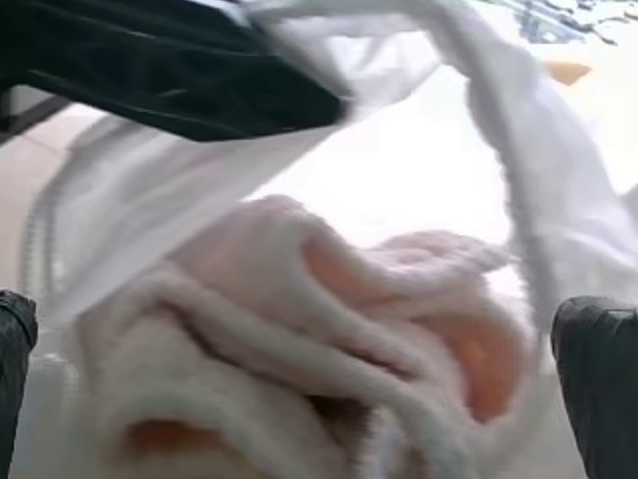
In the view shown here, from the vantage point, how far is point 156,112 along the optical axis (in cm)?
15.6

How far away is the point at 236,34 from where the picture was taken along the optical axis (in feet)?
0.486

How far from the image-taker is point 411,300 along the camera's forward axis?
170 mm

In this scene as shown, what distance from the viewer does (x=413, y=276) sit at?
0.553 ft

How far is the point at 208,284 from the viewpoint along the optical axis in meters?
0.167

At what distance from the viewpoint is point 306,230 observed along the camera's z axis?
15.9 centimetres

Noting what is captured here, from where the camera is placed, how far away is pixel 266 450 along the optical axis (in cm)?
15.1

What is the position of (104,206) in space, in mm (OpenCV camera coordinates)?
(-47, -7, 170)

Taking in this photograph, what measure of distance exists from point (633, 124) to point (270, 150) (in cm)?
31.7

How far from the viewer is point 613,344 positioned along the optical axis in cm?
9.3

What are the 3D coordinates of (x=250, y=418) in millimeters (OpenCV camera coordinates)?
(-14, 35, 153)

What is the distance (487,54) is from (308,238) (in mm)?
48

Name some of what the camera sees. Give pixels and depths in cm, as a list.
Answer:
- towel (319, 350): 15.9 cm

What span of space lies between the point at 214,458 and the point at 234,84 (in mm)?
75
